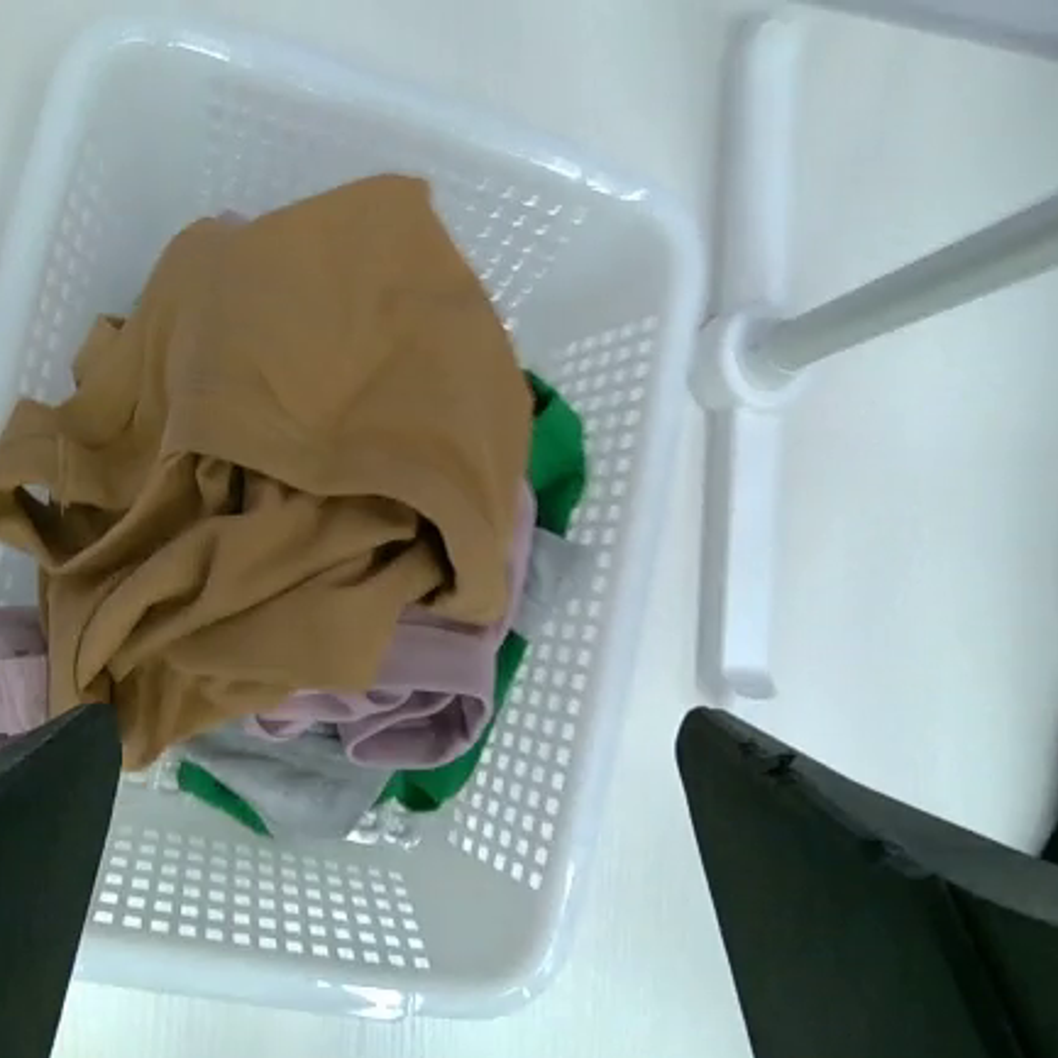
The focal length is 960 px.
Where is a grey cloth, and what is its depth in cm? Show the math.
Location: (304, 788)
Opposite edges: (218, 727), (358, 821)
Apparent size = √((358 − 218)² + (821 − 727)²) = 169 px
Actual size ≈ 6.8 cm
Depth = focal length × actual size ÷ apparent size = 960 × 6.8 ÷ 169 = 38.6 cm
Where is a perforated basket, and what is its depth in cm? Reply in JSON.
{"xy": [167, 123], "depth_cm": 38.3}
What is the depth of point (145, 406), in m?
0.33
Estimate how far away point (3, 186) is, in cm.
42.9
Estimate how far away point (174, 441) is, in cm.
28.7
